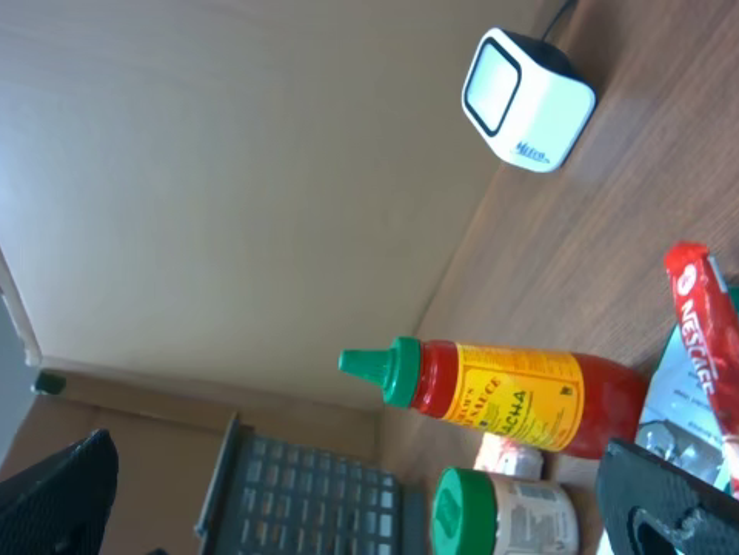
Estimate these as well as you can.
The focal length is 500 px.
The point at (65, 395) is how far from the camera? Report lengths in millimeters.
About 1001 mm.
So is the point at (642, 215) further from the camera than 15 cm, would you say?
Yes.
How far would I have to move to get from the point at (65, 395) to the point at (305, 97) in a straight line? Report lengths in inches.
It's about 32.2 in.
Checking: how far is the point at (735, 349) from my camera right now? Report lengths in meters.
The depth is 0.218 m.
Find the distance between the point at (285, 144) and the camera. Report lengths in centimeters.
It's 65.3 cm away.
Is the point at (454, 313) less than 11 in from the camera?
No.
